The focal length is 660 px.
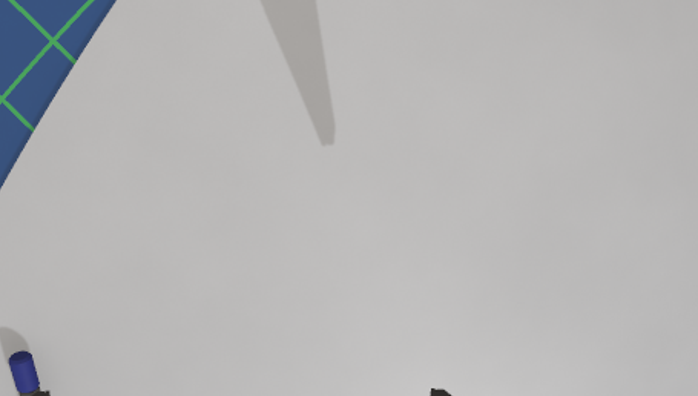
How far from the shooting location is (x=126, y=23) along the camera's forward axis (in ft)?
0.601

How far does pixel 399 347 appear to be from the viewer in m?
0.227

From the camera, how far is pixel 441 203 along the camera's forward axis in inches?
8.40

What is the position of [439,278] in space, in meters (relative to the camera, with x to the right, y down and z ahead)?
(0.031, 0.027, 0.221)

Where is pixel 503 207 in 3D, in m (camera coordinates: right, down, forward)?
(0.052, 0.003, 0.217)

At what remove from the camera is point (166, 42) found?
0.187 meters

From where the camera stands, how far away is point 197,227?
204mm

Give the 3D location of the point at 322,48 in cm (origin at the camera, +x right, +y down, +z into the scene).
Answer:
(-0.7, -4.5, 19.4)

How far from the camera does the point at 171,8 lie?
0.603 ft

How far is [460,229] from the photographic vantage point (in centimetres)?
21.7

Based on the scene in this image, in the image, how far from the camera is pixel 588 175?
0.218 m

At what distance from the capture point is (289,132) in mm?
200
